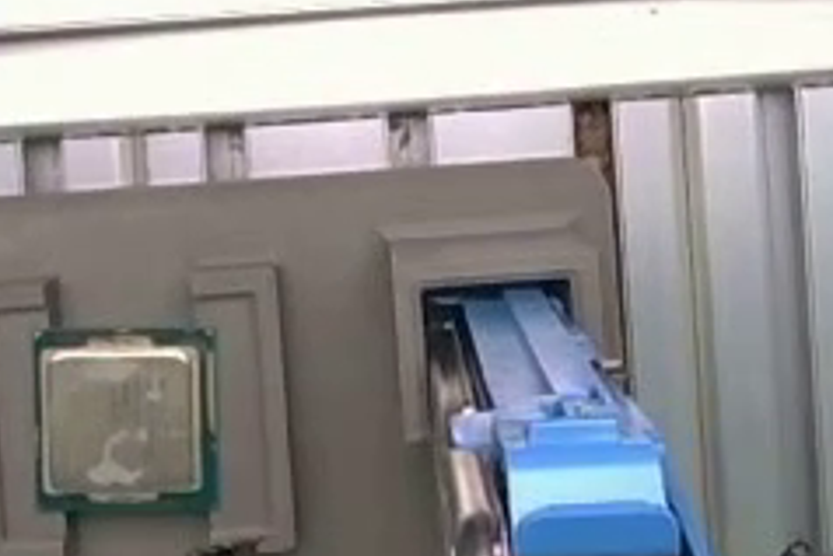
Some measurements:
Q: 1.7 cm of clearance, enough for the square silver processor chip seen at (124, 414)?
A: no
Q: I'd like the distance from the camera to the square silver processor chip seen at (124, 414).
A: 279 mm
